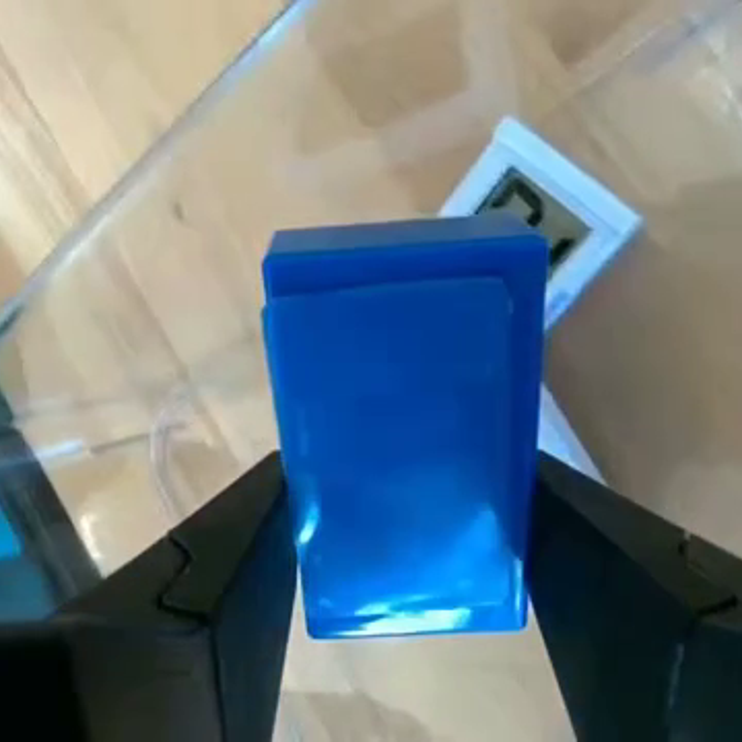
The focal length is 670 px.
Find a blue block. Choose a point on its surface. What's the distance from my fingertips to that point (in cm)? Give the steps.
Where the fingertips would meet: at (416, 482), depth: about 10.9 cm
Blue block: at (402, 316), depth: about 8.2 cm
Forward = object depth - fingertip depth = 8.2 - 10.9 = -2.7 cm
Right of the fingertips: about -0.4 cm
Down from the fingertips: about -2.5 cm
Total distance = sqrt(forward^2 + right^2 + down^2) = sqrt((-2.7)^2 + (-0.4)^2 + (-2.5)^2) = 3.7 cm
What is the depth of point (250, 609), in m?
0.07
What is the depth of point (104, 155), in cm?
22.3
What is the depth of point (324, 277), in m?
0.08
